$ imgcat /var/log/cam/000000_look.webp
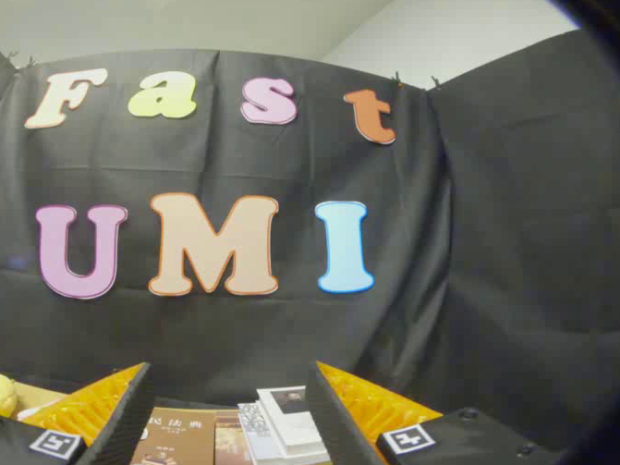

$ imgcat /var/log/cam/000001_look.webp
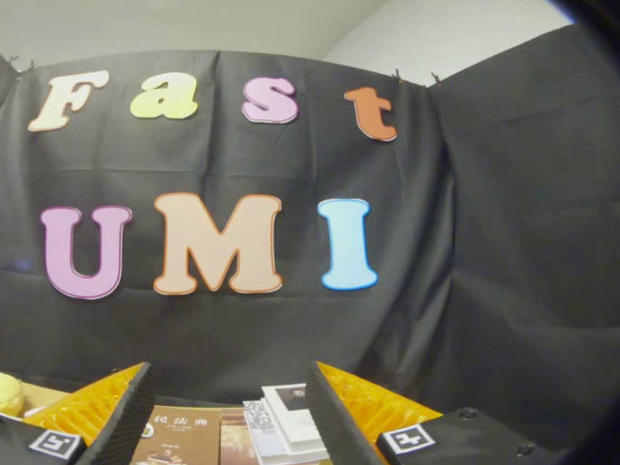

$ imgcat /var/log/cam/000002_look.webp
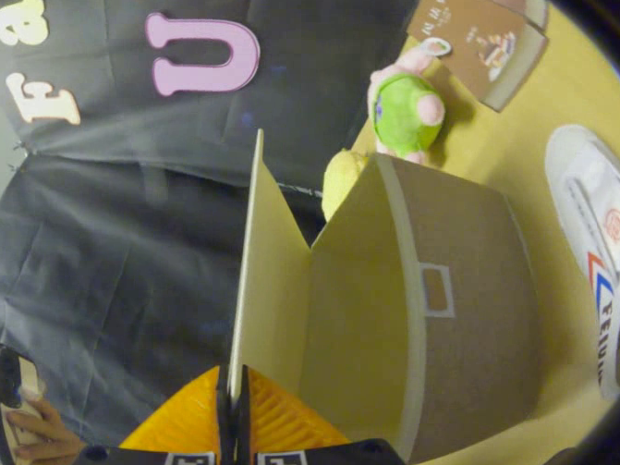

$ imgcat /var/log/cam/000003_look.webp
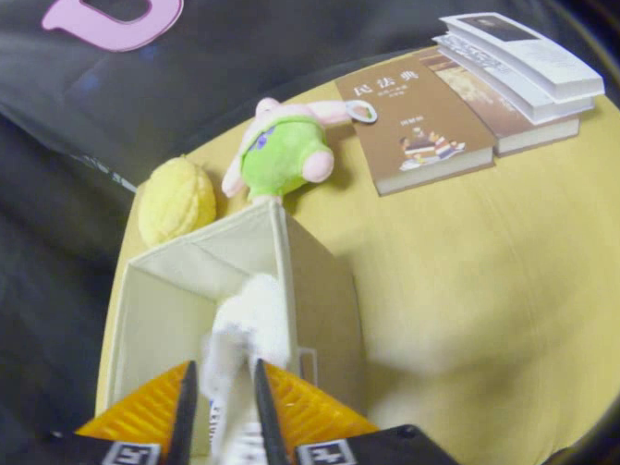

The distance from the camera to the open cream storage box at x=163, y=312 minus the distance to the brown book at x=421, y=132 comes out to -6.1 cm.
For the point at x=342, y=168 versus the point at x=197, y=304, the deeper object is the point at x=342, y=168.
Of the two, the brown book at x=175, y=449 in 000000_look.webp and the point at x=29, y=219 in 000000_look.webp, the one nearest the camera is the brown book at x=175, y=449 in 000000_look.webp.
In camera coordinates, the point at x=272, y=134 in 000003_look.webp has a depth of 36.5 cm.
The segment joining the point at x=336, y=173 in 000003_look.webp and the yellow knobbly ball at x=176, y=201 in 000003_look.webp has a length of 24.9 cm.
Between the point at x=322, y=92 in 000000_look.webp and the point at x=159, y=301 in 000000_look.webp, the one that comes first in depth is the point at x=159, y=301 in 000000_look.webp.
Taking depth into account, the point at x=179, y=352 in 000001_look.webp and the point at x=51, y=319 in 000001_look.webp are 42.6 cm apart.
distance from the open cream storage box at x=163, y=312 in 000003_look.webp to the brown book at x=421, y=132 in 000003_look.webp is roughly 39.7 cm
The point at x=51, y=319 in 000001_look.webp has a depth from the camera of 62.4 cm.
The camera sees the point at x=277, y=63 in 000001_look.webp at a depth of 106.5 cm.
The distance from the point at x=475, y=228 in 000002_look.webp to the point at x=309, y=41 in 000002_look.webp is 69.1 cm.
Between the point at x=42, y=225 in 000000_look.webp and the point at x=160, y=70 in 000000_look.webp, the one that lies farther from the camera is the point at x=160, y=70 in 000000_look.webp.
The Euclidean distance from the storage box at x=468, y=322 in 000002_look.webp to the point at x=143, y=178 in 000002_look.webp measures 110.9 cm.
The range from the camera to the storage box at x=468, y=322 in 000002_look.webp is 16.2 cm.
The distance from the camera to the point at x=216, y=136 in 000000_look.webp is 91.6 cm.
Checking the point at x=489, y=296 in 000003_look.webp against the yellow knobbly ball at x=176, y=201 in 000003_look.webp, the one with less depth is the point at x=489, y=296 in 000003_look.webp.
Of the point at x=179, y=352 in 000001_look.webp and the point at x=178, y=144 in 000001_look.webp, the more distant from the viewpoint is the point at x=178, y=144 in 000001_look.webp.
